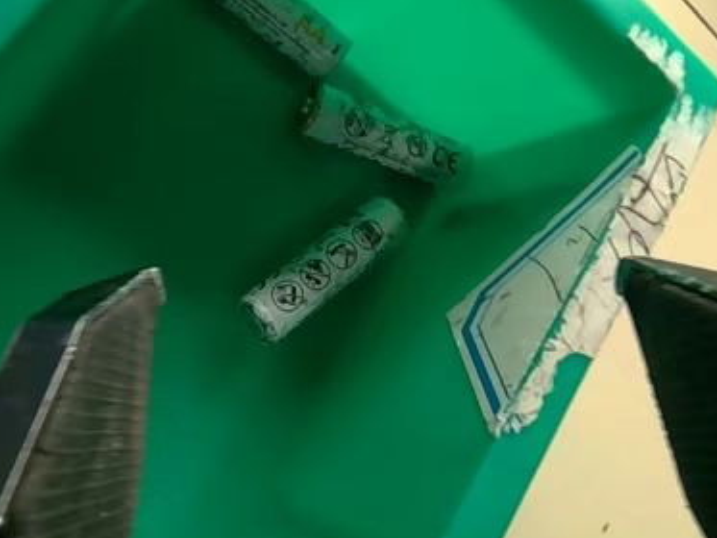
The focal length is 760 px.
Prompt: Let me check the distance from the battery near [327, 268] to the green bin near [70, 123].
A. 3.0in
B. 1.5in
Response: A

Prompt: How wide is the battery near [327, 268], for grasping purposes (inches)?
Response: 0.5in

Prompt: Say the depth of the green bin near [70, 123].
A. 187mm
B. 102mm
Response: A

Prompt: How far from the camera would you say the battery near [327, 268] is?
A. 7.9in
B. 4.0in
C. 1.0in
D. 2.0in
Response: A

